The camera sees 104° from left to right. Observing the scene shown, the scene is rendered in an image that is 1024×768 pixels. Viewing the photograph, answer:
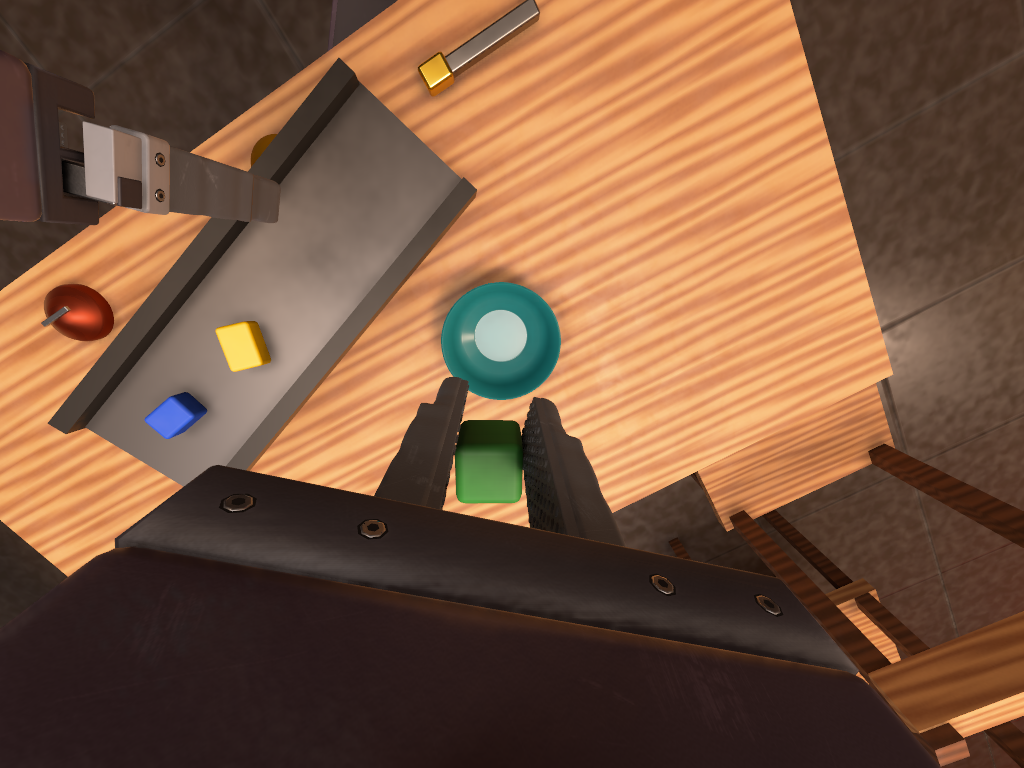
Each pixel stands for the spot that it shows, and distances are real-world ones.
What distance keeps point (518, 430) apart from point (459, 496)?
0.037 m

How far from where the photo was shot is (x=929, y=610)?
5.839ft

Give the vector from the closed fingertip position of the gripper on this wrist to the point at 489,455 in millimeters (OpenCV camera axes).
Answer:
(-1, 16, -26)

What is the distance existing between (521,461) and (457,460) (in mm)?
26

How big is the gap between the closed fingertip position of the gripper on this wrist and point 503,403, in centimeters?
38.3

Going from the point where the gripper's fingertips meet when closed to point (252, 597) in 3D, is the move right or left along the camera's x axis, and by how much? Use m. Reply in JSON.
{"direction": "left", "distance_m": 0.023}

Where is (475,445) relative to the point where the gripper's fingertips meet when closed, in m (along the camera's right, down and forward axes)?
(-0.007, 0.012, -0.025)

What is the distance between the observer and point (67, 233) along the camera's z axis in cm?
119.2

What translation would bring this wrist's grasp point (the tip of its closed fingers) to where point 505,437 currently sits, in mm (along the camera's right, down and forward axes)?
(5, 9, -19)

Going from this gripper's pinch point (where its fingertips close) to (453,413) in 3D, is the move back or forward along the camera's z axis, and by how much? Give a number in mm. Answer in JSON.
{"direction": "back", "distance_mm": 44}

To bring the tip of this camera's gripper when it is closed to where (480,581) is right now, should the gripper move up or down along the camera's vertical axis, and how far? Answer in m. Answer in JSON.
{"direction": "down", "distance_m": 0.017}

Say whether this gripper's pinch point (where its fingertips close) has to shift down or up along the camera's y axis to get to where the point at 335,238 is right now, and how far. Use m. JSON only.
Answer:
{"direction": "up", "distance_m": 0.165}

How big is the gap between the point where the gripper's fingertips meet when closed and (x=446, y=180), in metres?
0.335

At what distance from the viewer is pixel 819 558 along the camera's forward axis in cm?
126.1

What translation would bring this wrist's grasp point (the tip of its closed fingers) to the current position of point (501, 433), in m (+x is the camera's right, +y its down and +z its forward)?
(0.003, 0.008, -0.015)

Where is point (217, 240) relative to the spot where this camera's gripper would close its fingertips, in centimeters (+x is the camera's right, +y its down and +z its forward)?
(-27.5, -15.1, 19.7)

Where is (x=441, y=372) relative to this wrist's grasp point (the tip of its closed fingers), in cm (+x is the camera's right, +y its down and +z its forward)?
(-9.0, -2.9, 36.6)

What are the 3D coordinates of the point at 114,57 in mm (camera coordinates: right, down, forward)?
(-1062, -872, 1064)

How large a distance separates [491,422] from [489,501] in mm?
35

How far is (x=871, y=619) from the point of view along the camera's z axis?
107.2 cm
